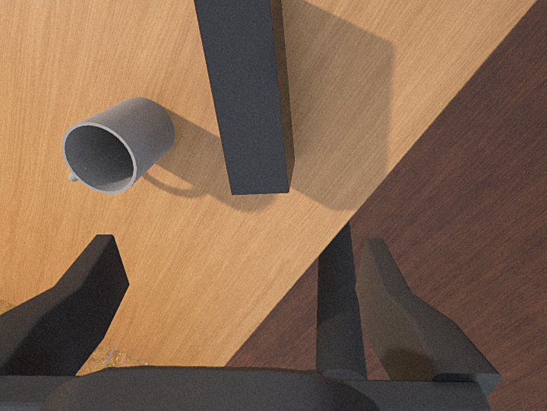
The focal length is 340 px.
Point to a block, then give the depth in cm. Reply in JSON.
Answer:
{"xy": [250, 91], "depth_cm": 28.7}

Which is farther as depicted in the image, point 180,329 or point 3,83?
point 180,329

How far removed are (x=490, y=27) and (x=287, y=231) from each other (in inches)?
12.00

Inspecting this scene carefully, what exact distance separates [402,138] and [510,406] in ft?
6.793

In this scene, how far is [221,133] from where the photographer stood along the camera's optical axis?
0.310m

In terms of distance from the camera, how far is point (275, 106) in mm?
291

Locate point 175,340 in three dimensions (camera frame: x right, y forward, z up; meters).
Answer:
(-0.176, 0.608, -0.242)

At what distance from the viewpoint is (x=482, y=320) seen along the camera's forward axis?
1477mm

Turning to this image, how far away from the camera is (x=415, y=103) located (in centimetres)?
35.2

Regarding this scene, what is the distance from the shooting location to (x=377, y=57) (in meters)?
0.334

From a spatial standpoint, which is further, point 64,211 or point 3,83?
point 64,211

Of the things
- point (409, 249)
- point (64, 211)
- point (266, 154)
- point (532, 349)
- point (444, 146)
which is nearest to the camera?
point (266, 154)

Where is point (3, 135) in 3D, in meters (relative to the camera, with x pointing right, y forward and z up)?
(-0.348, 0.435, 0.091)

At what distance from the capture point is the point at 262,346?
176.1cm

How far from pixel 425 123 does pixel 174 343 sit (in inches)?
21.35

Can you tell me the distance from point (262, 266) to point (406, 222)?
0.942 m

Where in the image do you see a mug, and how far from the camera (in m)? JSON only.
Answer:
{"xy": [108, 154], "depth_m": 0.384}

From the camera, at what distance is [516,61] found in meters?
0.966

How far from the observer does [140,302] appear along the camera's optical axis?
567 mm
